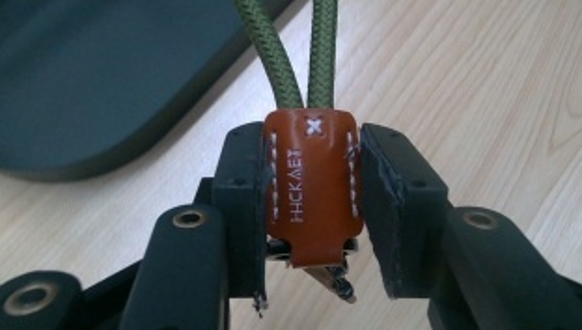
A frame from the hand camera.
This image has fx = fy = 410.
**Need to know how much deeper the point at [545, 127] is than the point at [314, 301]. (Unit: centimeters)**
3.9

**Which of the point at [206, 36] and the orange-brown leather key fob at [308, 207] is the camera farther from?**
point at [206, 36]

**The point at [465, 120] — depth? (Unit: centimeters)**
24.8

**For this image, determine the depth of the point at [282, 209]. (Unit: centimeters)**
9.6

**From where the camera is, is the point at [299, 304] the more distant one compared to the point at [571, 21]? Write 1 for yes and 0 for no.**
0

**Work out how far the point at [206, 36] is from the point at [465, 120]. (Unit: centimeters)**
16.7

